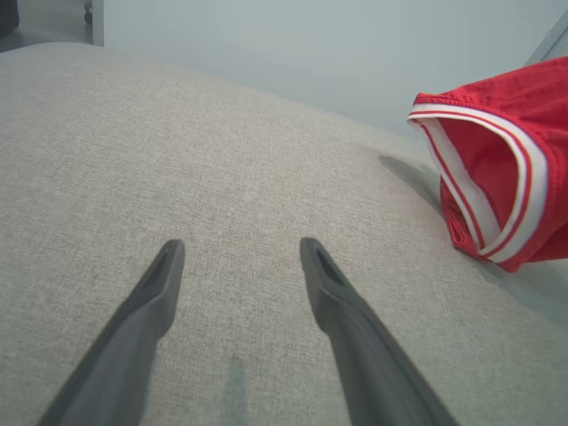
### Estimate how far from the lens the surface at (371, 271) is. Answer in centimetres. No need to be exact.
22 centimetres

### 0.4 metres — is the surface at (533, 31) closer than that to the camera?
no

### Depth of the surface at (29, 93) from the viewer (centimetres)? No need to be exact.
24 centimetres

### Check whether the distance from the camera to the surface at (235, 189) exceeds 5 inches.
yes

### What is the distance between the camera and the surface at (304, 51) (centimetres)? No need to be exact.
69 centimetres

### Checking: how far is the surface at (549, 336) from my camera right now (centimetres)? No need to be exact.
24 centimetres

